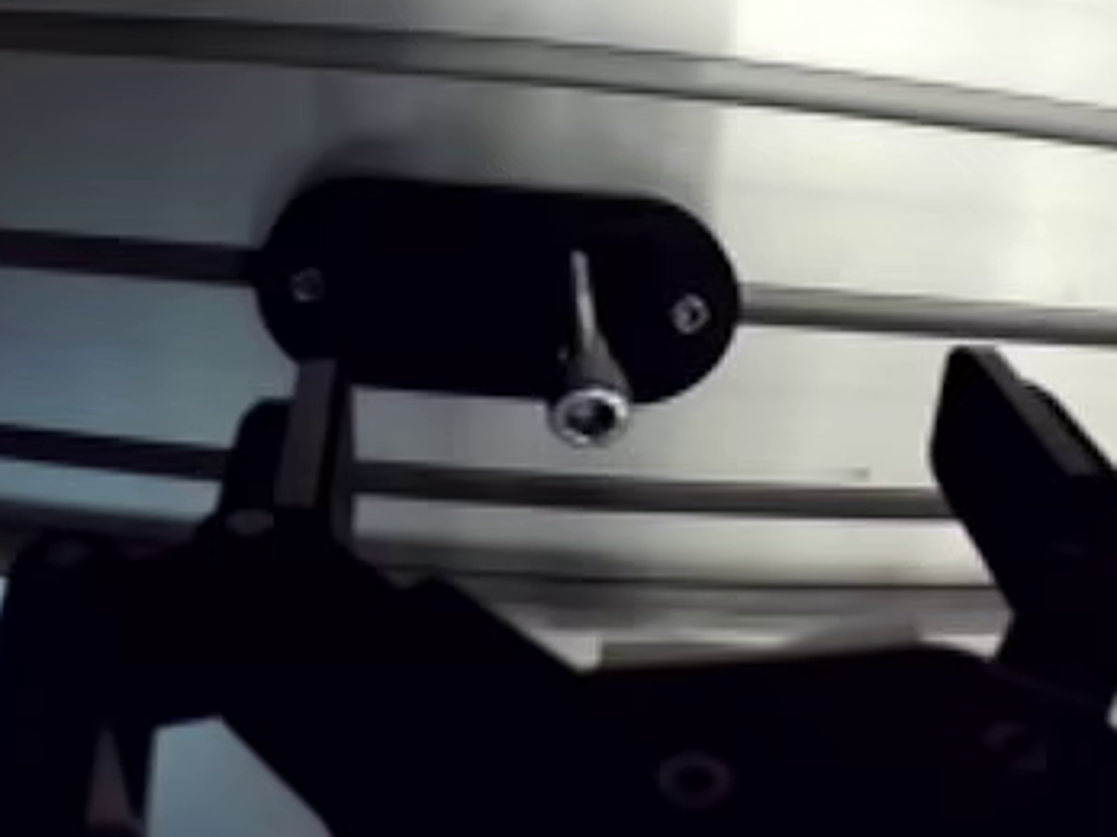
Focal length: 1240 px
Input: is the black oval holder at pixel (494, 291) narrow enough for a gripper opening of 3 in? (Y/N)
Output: Y.
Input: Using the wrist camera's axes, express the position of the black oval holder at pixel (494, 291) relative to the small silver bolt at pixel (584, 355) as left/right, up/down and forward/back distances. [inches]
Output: 0.6 left, 0.4 up, 1.1 forward
